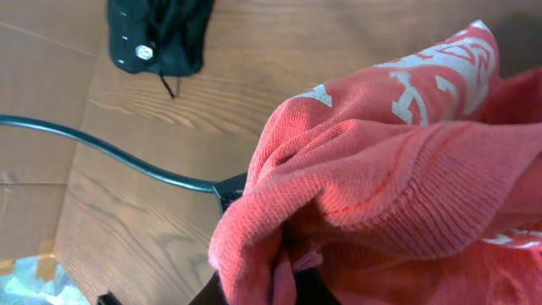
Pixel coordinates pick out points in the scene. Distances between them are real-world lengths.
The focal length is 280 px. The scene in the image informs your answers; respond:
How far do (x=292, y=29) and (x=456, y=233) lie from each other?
369 millimetres

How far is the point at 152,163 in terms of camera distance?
54.7 centimetres

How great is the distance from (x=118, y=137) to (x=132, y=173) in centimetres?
11.4

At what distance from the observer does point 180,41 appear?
47.1 cm

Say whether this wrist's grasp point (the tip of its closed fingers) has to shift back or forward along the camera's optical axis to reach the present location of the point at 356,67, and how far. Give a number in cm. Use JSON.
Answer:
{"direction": "forward", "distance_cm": 23.0}

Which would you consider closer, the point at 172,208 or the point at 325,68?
the point at 325,68

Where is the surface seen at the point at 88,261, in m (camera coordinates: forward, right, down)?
(0.655, -0.434, 0.265)

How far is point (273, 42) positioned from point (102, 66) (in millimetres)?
589

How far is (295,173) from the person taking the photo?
7.8 centimetres

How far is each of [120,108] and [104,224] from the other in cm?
27.4

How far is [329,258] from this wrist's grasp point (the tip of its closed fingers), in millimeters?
28

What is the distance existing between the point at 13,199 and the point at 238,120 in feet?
2.329

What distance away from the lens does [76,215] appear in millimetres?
731

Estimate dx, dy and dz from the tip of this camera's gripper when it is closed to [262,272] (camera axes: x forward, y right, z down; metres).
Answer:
(-0.030, -0.001, -0.006)

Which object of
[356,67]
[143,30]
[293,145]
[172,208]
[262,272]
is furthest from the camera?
[172,208]

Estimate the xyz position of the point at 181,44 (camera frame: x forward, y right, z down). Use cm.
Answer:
(47.1, -14.9, -18.3)

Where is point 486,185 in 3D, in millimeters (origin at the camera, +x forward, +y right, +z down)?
(76, 61, 10)

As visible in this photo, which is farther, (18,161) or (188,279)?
(18,161)

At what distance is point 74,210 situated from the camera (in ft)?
2.425

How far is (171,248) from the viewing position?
1.580ft

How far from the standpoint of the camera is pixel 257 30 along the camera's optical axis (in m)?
0.428

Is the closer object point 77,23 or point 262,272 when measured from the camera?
point 262,272

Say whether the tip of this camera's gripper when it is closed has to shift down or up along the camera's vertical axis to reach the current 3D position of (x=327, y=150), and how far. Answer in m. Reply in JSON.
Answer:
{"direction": "up", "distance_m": 0.035}

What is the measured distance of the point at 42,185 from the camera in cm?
75.6

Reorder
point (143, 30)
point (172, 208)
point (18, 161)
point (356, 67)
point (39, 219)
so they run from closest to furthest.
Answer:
point (356, 67) → point (143, 30) → point (172, 208) → point (18, 161) → point (39, 219)

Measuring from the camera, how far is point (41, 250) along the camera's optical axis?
78.0cm

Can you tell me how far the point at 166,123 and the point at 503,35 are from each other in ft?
1.670
